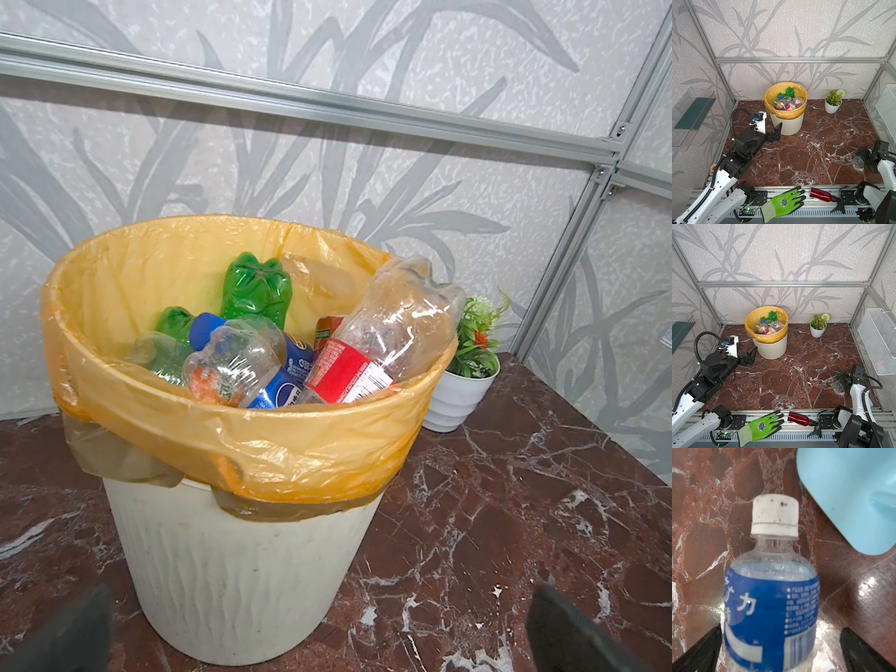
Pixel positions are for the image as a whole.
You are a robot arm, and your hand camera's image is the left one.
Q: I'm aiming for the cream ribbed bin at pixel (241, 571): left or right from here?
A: left
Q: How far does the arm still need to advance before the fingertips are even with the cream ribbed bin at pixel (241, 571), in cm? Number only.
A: 12.9
